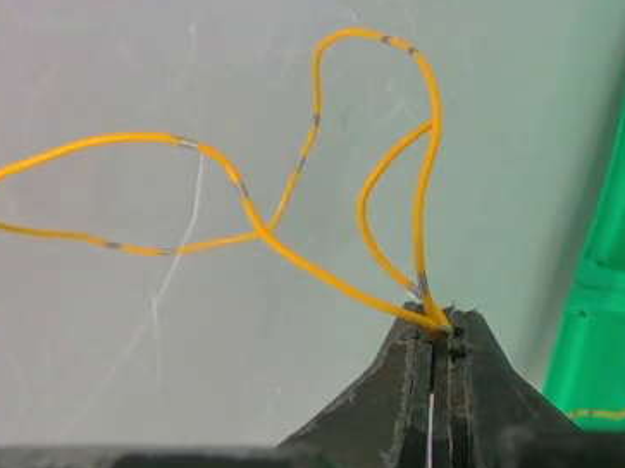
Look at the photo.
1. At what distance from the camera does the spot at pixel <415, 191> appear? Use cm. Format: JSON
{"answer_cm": 30.6}
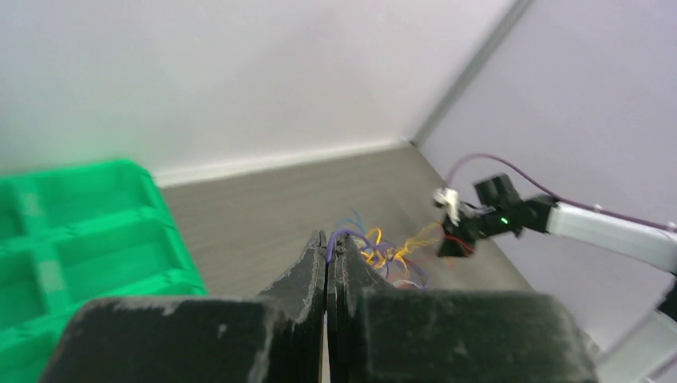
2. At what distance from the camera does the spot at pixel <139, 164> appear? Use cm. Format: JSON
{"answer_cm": 65.4}
